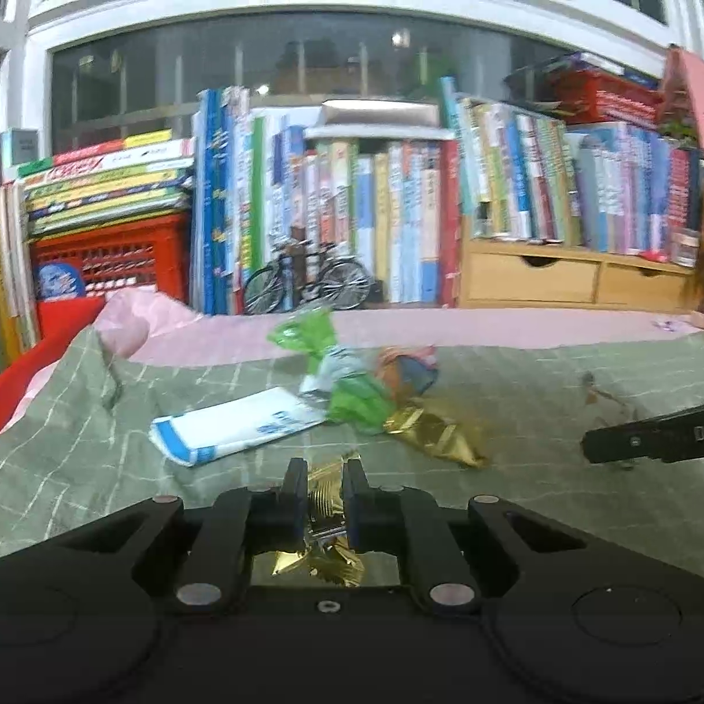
Query: Which one is closer up, the gold foil wrapper at (425, 424) or the red plastic crate at (596, 95)?
Result: gold foil wrapper
Query: Planning a pinch grasp on the gold foil wrapper at (425, 424): how wide is it? I need it in metres. Leave out the unit.
Result: 0.031
Query: How far into the scene is the model bicycle, counting from the camera? I need it in metres. Leave out the unit.
Result: 0.562
